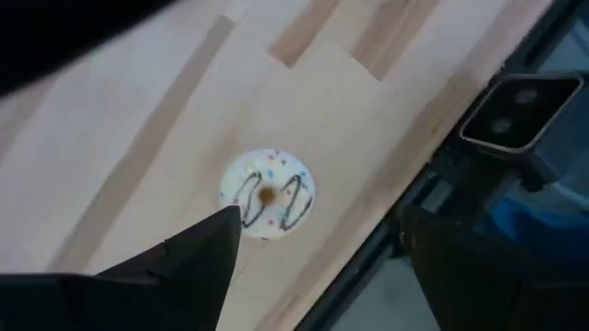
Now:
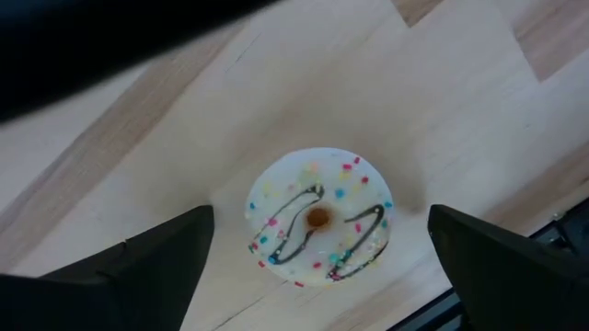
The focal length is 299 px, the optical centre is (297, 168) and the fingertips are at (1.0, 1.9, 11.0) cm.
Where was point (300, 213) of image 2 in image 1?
[253, 191]
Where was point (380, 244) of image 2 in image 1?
[306, 199]
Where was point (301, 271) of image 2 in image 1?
[263, 229]
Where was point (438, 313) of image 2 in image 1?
[376, 243]
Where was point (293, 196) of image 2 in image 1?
[243, 182]
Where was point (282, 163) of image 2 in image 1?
[233, 166]
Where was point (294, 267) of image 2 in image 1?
[258, 227]
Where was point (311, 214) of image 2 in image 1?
[259, 191]
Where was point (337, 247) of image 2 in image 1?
[281, 208]
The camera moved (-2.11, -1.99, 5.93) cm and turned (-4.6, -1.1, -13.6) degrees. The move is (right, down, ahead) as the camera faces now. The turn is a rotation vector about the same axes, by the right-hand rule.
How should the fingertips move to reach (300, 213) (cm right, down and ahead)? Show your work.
Same point in image 1: (253, 191)
Lens distortion: small
With the camera's turn undone = (253, 191) rotated by (4.6, 1.1, 13.6) degrees = (258, 157)
Disparity in y = 157 - 213 = -56 px
Pixels from centre = 157 - 168 = -11 px
Depth = (focal length * move down - pixels from centre * move ahead) / disparity = (299 * (-1.99) - (-11) * 5.93) / (-56) = (-595.01 - (-65.23)) / (-56) = -529.78 / (-56) = 9.5 cm
Right of the camera = (x - centre x) * depth / focal length = (300 - 297) * 9.5 / 299 = 0.1 cm
Down from the camera = (y - centre y) * depth / focal length = (213 - 168) * 9.5 / 299 = 1.4 cm
From the fingertips = (right, down, depth) - fingertips = (0.1, 1.4, 9.5) - (1.0, 1.9, 11.0) = (-0.9, -0.5, -1.5) cm
Would closing now pinch that exact spot? yes
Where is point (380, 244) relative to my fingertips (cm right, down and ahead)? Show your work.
Same point in image 1: (306, 199)
Lens distortion: small
With the camera's turn undone = (306, 199) rotated by (4.6, 1.1, 13.6) degrees = (307, 177)
Disparity in x = 307 - 380 = -73 px
Pixels from centre = 307 - 297 = 10 px
Depth = (focal length * move right - pixels from centre * move ahead) / disparity = (299 * (-2.11) - 10 * 5.93) / (-73) = (-630.89 - 59.3) / (-73) = -690.19 / (-73) = 9.5 cm
Right of the camera = (x - centre x) * depth / focal length = (380 - 297) * 9.5 / 299 = 2.6 cm
Down from the camera = (y - centre y) * depth / focal length = (244 - 168) * 9.5 / 299 = 2.4 cm
From the fingertips = (right, down, depth) - fingertips = (2.6, 2.4, 9.5) - (1.0, 1.9, 11.0) = (1.6, 0.5, -1.5) cm
Would closing now pinch that exact spot? yes
